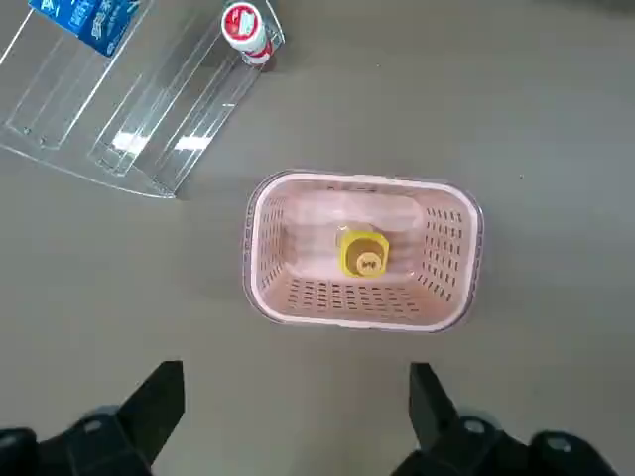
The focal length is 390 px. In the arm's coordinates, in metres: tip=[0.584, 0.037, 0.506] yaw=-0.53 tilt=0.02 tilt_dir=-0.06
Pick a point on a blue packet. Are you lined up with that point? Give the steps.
Blue packet: at (97, 22)
Going straight down, the gripper lands at: (314, 238)
Gap right in the image ≈ -0.212 m
Gap up in the image ≈ 0.245 m
Image right, in the arm's axes = (cos(yaw), sin(yaw)) = (cos(-0.53), sin(-0.53)) = (0.863, -0.506)
Image up, in the arm's axes = (-sin(yaw), cos(yaw)) = (0.506, 0.863)
Move = gap right * image right + gap up * image up = -0.212 * (0.863, -0.506) + 0.245 * (0.506, 0.863) = (-0.059, 0.319) m
New position = tip + move = (0.584, 0.037) + (-0.059, 0.319) = (0.525, 0.356) m
Distance to move = sqrt((-0.059)^2 + 0.319^2) = 0.324 m
Lined up (within 0.02 m)? 0.324 >= 0.02, so no
